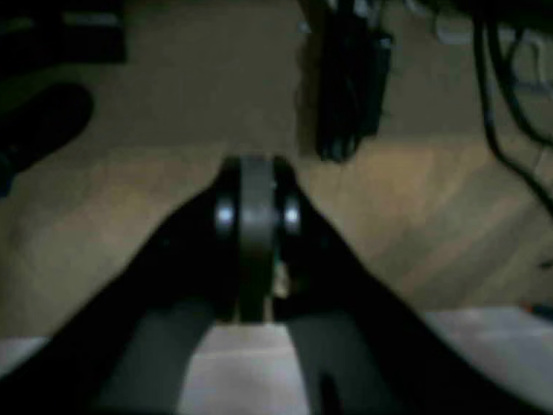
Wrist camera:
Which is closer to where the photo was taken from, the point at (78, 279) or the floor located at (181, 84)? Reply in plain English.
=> Looking at the point at (78, 279) and the floor located at (181, 84), what sits nearer the lens is the floor located at (181, 84).
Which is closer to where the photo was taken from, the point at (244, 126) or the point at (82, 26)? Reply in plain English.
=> Looking at the point at (244, 126) and the point at (82, 26), what sits nearer the lens is the point at (82, 26).
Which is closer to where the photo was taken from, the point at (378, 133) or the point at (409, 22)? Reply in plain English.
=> Looking at the point at (378, 133) and the point at (409, 22), what sits nearer the lens is the point at (409, 22).
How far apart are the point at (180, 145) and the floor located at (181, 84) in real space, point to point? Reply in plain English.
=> A string stretched from the point at (180, 145) to the floor located at (181, 84) would measure 0.120 m.
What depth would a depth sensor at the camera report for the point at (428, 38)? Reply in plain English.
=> The depth of the point at (428, 38) is 0.713 m.
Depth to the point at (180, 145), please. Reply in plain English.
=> Along the camera's viewing axis, the point at (180, 145) is 0.780 m out.
